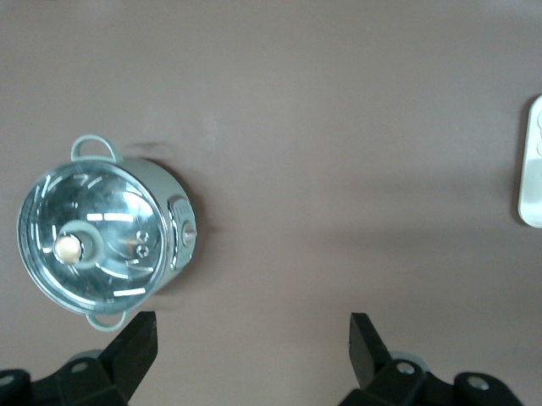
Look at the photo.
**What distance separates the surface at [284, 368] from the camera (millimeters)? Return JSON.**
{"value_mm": 639}

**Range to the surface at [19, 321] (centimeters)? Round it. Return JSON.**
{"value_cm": 68}

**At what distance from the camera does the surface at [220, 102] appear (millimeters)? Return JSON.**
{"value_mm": 582}

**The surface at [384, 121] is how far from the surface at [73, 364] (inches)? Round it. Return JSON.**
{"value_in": 22}

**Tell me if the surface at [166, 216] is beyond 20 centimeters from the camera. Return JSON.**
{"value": true}

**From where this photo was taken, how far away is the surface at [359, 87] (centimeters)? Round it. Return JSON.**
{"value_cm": 56}

